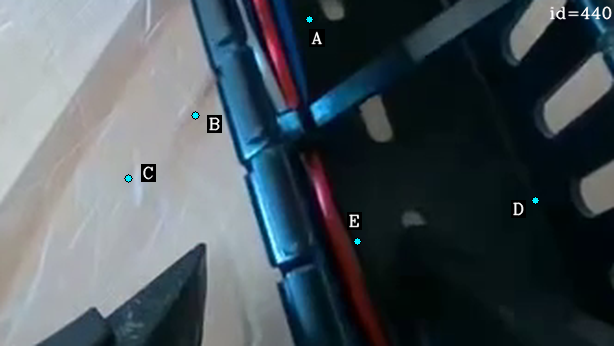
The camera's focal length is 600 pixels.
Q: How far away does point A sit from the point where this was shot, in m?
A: 0.120
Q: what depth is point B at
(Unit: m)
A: 0.111
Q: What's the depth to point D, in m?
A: 0.112
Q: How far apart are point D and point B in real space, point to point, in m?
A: 0.064
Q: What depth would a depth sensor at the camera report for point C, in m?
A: 0.109
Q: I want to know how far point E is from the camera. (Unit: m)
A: 0.108
